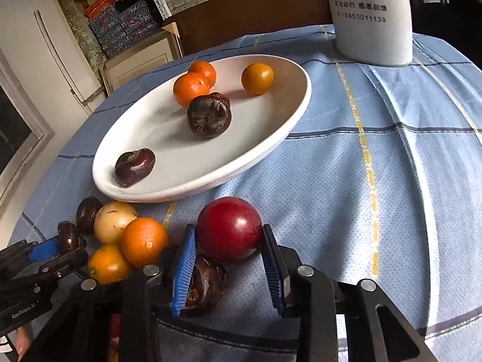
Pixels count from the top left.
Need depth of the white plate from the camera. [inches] 7.7
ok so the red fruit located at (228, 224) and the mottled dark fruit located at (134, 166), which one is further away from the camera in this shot mottled dark fruit
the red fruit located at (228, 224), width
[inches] 1.4
